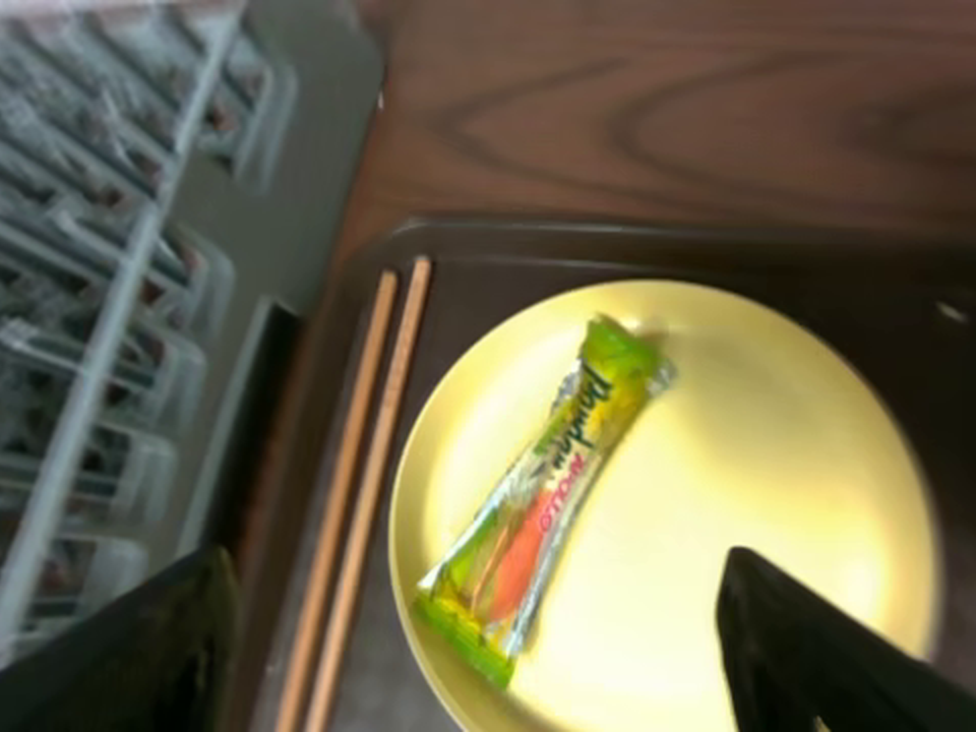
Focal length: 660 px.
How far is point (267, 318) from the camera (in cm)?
30.4
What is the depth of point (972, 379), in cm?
23.2
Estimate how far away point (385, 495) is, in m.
0.285
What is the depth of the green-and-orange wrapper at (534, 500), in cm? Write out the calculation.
Physical span: about 13.7 cm
Opposite edges: (456, 648), (625, 330)
Span in pixels = sqrt((625 - 456)^2 + (648 - 330)^2) = 360 px
Distance from the camera = focal length * physical span / span in pixels = 660 * 13.7 / 360 = 25.1 cm
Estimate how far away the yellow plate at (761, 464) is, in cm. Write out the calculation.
Physical span: about 18.6 cm
Opposite edges: (393, 506), (926, 506)
Span in pixels = 926 - 393 = 533 px
Distance from the camera = focal length * physical span / span in pixels = 660 * 18.6 / 533 = 23.0 cm
